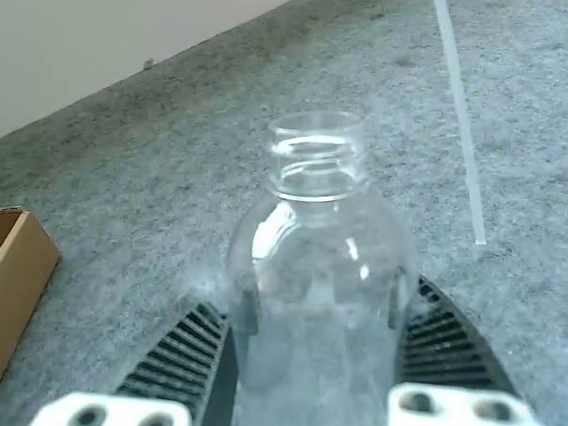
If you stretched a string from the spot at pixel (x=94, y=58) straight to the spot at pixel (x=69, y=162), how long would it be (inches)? 5.1in
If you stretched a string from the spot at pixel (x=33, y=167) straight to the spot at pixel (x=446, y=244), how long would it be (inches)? 12.9in
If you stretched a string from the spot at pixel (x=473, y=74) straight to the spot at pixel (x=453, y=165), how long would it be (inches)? 4.8in
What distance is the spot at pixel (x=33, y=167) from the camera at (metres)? 0.357m
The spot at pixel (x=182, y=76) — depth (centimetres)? 42.9cm
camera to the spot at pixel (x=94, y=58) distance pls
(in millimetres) 421mm
